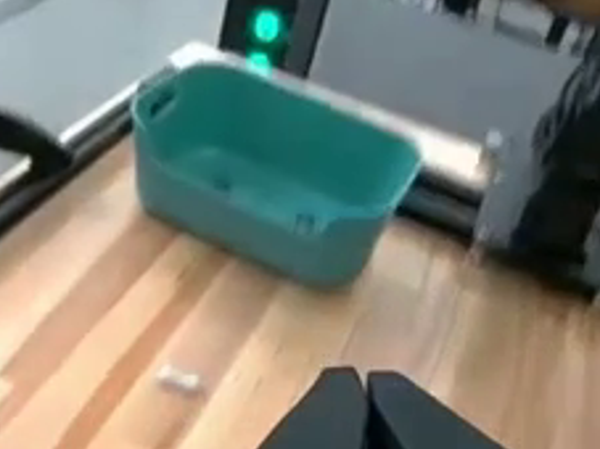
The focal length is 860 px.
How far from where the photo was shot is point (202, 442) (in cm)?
48.3

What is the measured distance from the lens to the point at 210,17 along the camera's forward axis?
10.843 ft

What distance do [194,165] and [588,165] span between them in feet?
1.024

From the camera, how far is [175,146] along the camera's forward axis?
70.4cm

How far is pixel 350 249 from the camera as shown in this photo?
0.603 meters

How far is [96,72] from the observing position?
271.9 cm

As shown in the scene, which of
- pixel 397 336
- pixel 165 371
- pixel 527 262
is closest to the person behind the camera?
pixel 165 371

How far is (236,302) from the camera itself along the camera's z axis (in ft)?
1.946

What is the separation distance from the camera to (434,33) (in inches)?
65.51

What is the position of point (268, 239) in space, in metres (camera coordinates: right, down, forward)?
(-0.023, 0.011, 0.611)

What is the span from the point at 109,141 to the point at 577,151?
1.221 ft

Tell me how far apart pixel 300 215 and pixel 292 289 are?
93 mm

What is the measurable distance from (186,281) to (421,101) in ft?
3.938

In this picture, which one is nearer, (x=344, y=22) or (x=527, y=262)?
(x=527, y=262)

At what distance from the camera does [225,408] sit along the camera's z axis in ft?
1.669

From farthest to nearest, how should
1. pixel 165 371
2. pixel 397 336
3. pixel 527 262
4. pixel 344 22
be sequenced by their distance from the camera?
pixel 344 22 → pixel 527 262 → pixel 397 336 → pixel 165 371

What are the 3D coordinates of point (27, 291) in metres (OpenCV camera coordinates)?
(-0.176, 0.044, 0.549)

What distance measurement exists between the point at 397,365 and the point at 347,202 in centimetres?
17.7

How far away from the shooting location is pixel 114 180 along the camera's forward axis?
0.676m

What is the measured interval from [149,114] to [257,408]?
0.259m

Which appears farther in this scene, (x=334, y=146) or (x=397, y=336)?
(x=334, y=146)

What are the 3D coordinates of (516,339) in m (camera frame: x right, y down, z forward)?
(0.161, 0.086, 0.636)

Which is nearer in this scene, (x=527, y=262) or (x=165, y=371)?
(x=165, y=371)
